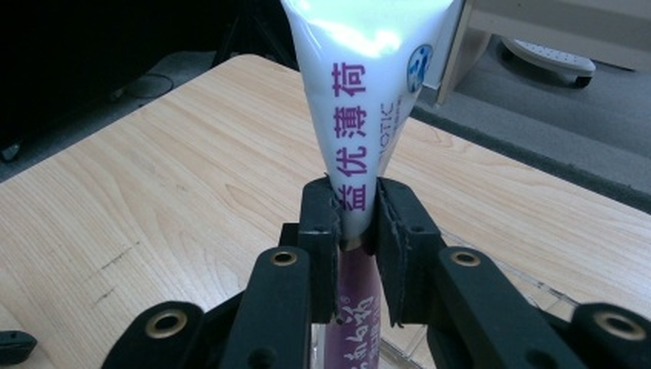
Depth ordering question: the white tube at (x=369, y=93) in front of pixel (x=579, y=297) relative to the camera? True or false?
True.
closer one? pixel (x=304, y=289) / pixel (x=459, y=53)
Pixel (x=304, y=289).
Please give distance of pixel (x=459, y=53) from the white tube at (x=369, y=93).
1.384 m.
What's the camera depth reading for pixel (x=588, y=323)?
0.054 m.
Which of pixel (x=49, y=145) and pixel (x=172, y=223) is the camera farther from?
Pixel (x=49, y=145).
